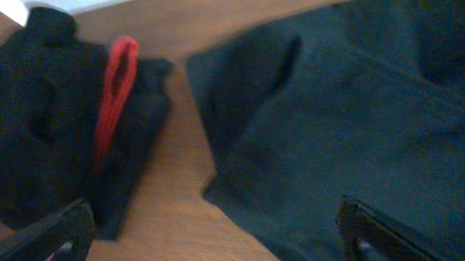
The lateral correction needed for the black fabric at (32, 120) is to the left.
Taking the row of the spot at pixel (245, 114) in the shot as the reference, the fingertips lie below it.
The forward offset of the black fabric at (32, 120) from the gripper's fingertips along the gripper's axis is 11 centimeters.
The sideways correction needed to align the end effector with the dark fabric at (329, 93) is 9 centimeters to the right.
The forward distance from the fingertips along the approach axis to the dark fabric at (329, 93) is 13 centimeters.
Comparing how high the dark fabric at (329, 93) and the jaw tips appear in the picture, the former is higher.
